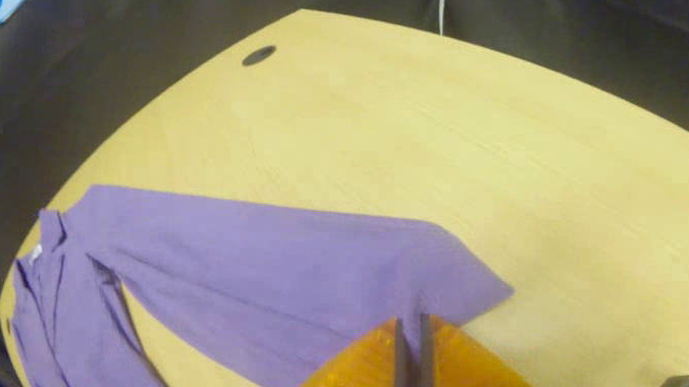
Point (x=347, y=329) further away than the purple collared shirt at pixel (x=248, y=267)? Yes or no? no
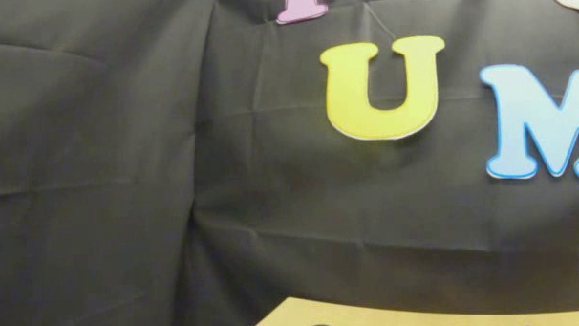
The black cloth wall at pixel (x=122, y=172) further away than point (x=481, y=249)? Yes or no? yes
